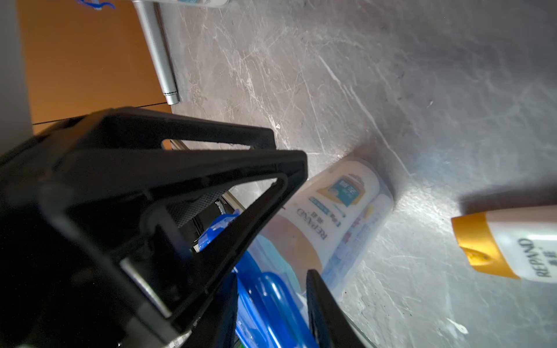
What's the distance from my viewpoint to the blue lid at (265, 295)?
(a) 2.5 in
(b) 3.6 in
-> b
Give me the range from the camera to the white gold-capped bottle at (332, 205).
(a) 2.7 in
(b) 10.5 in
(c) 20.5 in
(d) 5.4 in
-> d
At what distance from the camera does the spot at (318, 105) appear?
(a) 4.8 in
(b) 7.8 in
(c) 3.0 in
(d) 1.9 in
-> b
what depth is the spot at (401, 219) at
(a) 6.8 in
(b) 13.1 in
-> a
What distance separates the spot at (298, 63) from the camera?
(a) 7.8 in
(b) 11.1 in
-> a
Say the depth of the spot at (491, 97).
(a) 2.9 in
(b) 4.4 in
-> b
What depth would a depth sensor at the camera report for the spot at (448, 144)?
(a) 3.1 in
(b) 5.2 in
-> b
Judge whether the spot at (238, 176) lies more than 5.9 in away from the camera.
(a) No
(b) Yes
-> a
